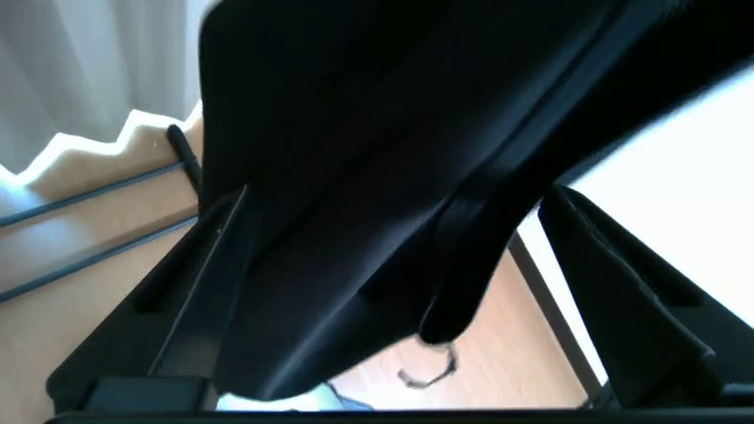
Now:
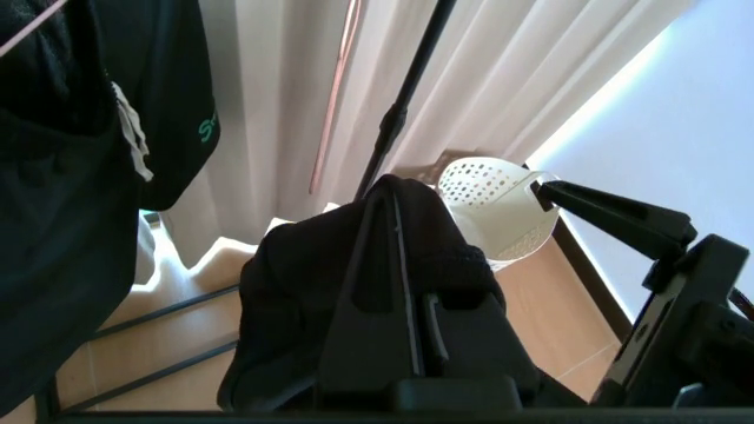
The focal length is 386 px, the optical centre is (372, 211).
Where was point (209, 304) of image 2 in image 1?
[59, 214]
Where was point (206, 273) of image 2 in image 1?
[48, 179]
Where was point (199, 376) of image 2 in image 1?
[54, 298]
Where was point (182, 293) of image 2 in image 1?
[12, 204]
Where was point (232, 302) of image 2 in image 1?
[90, 210]
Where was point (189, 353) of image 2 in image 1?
[35, 275]
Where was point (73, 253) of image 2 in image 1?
out of view
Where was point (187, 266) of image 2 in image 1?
[14, 171]
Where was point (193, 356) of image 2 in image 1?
[42, 277]
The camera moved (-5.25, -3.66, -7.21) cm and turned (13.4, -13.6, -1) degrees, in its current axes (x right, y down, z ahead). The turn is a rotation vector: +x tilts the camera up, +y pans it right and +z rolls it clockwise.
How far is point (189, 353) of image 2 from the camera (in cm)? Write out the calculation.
Match in image 1: (35, 275)
Lens distortion: small
Without the rotation = (35, 275) rotated by (-13.4, 13.6, 1) degrees = (155, 350)
Shift in x = 155 - 189 = -34 px
Pixels from centre = 155 - 372 = -217 px
Depth = (focal length × move right - pixels from centre × move ahead) / shift = (386 × (-5.25) - (-217) × (-7.21)) / (-34) = (-2026.5 - 1564.57) / (-34) = -3591.07 / (-34) = 105.6 cm
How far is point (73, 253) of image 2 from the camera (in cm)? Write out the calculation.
Match in image 1: out of view, so can't triangulate
Estimated depth ≈ 37.1 cm
